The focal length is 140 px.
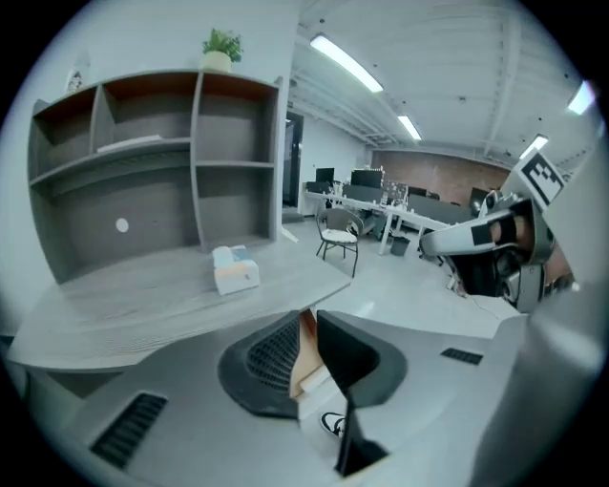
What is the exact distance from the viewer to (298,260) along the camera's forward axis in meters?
0.419

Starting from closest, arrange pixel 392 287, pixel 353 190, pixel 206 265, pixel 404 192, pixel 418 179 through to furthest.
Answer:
pixel 206 265 < pixel 392 287 < pixel 404 192 < pixel 353 190 < pixel 418 179

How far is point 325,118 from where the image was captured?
259.6 centimetres

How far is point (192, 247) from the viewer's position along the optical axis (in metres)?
0.424

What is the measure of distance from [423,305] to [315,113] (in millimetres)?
3721

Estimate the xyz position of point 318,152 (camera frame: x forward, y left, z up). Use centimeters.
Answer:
(308.3, -32.9, 218.0)

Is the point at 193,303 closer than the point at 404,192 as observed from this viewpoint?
Yes

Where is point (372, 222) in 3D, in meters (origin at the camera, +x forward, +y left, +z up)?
(2.581, -1.303, 0.409)

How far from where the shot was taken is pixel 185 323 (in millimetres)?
185

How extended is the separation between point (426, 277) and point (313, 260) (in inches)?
76.69

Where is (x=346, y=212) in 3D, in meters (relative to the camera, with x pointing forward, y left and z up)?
(1.627, -0.486, 0.364)

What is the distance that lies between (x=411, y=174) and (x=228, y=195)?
4662 mm

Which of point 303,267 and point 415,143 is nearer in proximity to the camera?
point 303,267

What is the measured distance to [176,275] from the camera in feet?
0.940

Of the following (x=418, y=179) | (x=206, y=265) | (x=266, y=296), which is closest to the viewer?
(x=266, y=296)

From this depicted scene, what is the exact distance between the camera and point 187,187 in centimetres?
38.3

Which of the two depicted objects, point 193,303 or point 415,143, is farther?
point 415,143

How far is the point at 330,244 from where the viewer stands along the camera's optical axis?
7.235ft

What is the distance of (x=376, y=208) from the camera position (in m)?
1.927

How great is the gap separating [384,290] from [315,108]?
3.569 m

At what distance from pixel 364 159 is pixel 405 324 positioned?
15.088 ft

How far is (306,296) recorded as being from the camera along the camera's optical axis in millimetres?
288

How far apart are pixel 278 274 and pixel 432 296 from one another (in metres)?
1.770
